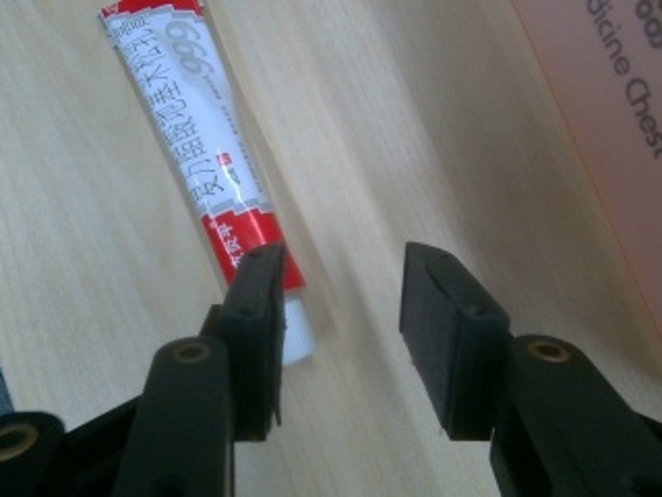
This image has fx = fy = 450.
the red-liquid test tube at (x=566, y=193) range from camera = not found
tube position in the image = (x=203, y=156)
